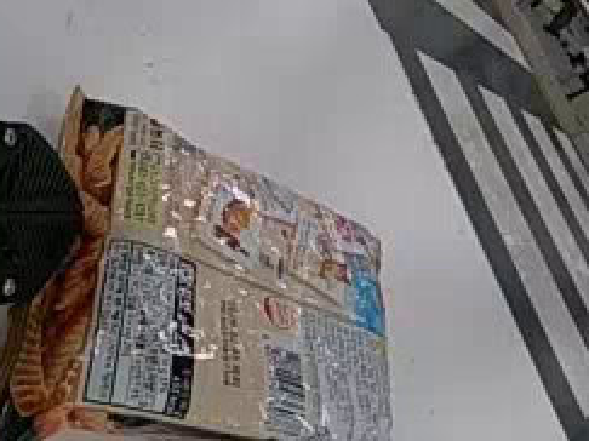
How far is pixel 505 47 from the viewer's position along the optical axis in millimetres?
5665

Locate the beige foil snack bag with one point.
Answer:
(238,304)

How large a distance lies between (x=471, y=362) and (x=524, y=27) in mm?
6825

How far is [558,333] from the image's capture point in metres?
2.992

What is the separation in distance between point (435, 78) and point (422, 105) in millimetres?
499

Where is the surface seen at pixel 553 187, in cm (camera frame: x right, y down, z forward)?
(204.6, -26.4, 441.3)

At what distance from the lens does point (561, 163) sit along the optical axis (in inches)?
198.31

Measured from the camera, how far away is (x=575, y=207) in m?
4.657

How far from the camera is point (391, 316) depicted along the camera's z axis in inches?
15.57

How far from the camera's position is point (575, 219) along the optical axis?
4.476 meters

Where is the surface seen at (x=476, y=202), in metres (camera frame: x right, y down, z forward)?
(0.970, -0.100, 2.958)

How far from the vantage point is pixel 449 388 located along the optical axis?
0.410m

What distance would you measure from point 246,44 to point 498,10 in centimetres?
680.3

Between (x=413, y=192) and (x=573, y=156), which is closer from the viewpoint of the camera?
(x=413, y=192)

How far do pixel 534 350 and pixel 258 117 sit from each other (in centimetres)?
262.7

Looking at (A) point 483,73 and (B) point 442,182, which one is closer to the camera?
(B) point 442,182

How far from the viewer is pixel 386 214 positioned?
459 millimetres

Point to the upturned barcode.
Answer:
(287, 386)

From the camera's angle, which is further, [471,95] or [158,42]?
[471,95]
